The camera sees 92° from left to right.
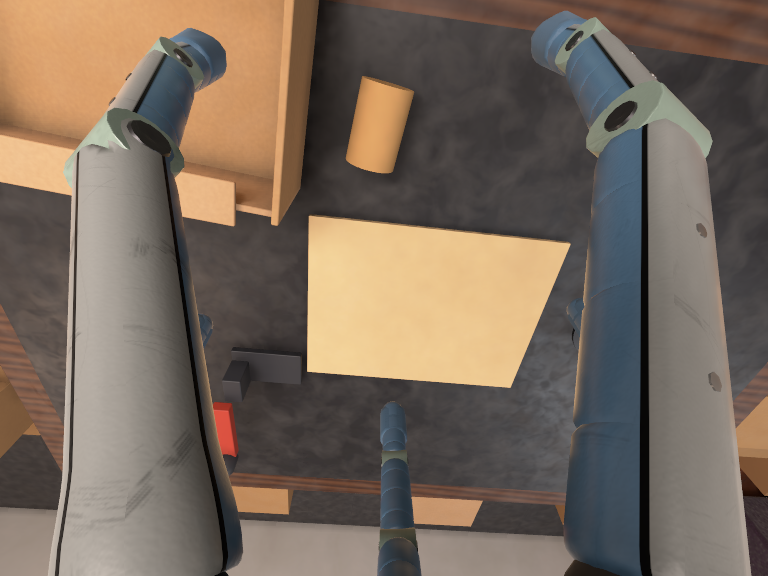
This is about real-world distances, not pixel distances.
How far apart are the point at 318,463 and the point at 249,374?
1.007 feet

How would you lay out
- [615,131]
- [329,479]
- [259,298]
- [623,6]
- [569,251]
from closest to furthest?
[615,131], [623,6], [569,251], [259,298], [329,479]

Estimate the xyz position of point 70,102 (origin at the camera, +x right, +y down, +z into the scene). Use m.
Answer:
(-0.370, -0.219, 0.443)

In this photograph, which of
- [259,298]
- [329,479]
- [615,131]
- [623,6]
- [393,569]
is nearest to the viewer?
[615,131]

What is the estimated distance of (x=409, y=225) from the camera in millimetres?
533

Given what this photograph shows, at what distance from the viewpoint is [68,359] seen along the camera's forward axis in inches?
1.75

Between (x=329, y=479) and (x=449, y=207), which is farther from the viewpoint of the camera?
(x=329, y=479)

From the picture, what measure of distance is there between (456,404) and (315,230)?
44.4 cm

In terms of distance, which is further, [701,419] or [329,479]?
[329,479]

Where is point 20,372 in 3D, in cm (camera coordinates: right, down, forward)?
(-66.3, 15.4, 68.5)

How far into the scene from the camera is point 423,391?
71.8 centimetres

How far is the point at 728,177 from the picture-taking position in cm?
50.4

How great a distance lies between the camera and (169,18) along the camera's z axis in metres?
0.401

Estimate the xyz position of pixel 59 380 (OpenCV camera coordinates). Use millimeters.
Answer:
(-602, 172, 696)

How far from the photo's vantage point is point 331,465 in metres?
0.843

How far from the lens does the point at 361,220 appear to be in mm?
528

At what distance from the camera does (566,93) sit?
449 mm

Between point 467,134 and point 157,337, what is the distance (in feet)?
1.607

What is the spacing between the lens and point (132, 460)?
37mm

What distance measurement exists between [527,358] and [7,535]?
3.141 meters

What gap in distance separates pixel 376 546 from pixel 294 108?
2666 mm

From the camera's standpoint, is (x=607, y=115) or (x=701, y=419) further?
(x=607, y=115)

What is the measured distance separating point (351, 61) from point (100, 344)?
1.540 feet
